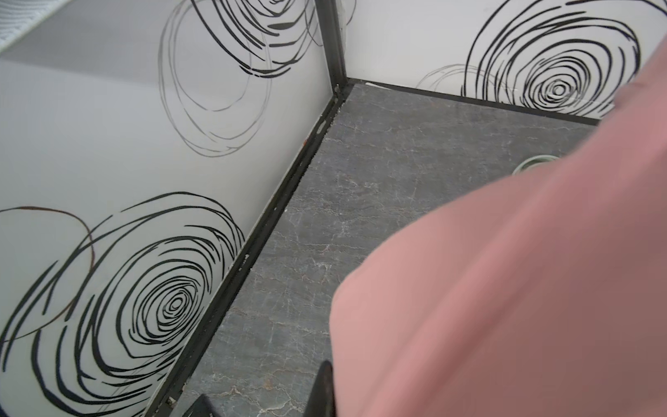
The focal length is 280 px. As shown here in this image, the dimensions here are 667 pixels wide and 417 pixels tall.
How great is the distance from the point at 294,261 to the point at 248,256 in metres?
0.10

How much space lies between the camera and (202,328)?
1.516 ft

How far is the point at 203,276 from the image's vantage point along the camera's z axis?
1.488 ft

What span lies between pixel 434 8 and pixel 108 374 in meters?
0.71

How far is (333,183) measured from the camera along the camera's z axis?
19.61 inches

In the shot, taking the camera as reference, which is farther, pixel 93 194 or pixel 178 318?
pixel 178 318

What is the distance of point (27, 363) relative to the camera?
10.84 inches

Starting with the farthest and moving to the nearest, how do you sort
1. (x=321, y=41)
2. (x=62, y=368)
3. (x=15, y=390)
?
1. (x=321, y=41)
2. (x=62, y=368)
3. (x=15, y=390)

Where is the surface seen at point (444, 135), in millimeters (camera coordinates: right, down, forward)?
(205, -126, 509)

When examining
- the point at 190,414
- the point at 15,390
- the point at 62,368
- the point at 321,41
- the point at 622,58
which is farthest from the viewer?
the point at 321,41

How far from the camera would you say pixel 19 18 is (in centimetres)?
14.6

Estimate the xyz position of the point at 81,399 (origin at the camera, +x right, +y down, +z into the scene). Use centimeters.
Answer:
(-29.6, 21.0, 33.0)

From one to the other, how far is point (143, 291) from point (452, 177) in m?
0.48

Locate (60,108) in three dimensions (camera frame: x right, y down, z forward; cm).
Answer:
(-23.8, -8.1, 25.0)

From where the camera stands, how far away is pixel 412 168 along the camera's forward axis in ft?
1.59

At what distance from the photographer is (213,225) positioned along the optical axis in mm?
447

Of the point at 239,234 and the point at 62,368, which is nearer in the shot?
the point at 62,368

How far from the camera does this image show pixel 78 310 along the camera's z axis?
11.98 inches

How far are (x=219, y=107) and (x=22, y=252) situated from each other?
252 millimetres

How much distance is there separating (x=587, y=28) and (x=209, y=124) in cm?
58.1

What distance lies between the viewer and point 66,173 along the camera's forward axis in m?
0.27

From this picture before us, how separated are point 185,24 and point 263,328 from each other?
372mm

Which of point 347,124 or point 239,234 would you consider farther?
point 347,124
